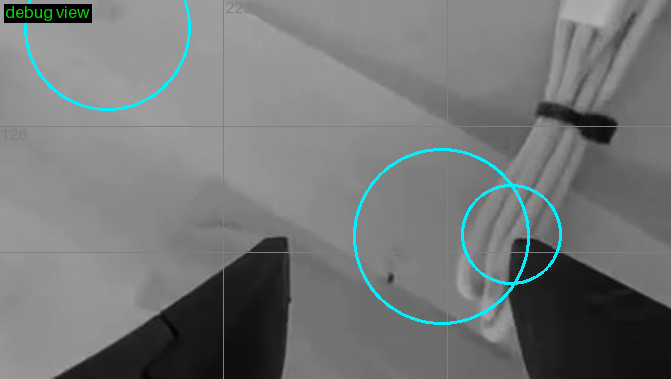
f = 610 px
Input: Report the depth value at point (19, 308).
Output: I'd estimate 6.3 in.
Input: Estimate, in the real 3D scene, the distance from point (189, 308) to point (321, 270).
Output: 2.7 in
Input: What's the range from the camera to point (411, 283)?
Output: About 5.6 in.
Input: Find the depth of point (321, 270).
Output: The depth is 5.7 in.
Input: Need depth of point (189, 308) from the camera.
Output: Around 3.1 in.
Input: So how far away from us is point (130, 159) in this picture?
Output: I'd estimate 5.9 in.
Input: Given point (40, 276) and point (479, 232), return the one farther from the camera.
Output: My answer is point (40, 276).
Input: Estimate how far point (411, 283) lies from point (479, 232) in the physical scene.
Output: 0.8 in
